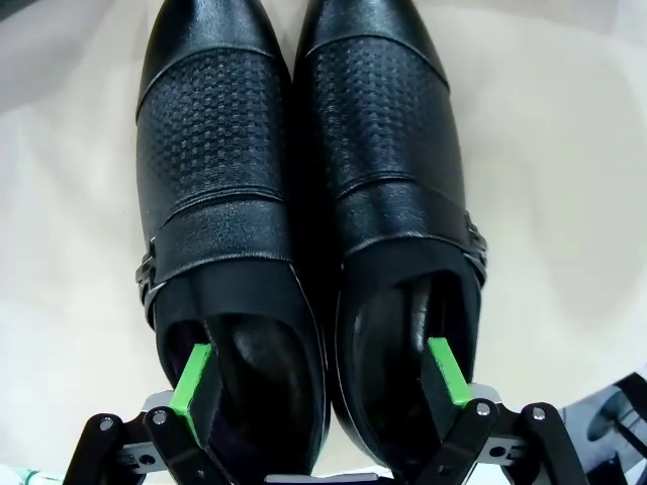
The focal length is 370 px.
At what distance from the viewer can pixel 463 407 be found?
0.311ft

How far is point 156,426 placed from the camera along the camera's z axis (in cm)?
8.5

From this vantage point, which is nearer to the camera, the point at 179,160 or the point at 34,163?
the point at 179,160

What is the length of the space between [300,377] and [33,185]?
0.686 ft

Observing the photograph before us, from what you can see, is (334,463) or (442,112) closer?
(442,112)

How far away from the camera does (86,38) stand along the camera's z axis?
0.548ft

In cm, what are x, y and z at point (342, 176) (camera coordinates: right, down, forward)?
(0.7, -2.7, 13.4)

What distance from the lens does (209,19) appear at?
0.466ft

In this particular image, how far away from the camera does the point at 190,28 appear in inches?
5.59

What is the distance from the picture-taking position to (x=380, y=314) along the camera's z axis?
121 mm

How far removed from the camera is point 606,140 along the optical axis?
220 millimetres

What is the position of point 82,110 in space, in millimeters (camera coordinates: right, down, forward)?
(-146, -84, 178)

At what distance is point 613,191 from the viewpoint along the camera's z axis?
231 mm

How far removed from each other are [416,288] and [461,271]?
0.018m

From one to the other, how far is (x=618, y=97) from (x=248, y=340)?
325mm

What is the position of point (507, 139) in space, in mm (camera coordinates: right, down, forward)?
(121, -71, 212)

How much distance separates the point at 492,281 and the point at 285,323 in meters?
0.175

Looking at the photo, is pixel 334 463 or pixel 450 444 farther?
pixel 334 463

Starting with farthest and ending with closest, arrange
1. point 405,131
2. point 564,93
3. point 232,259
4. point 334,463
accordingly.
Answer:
point 334,463, point 564,93, point 405,131, point 232,259

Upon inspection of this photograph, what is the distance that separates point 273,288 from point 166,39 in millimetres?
132

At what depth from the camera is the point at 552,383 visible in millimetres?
266

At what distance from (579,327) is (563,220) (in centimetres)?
10.2

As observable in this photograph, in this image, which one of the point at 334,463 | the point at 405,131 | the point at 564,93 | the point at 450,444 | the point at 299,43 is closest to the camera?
the point at 450,444
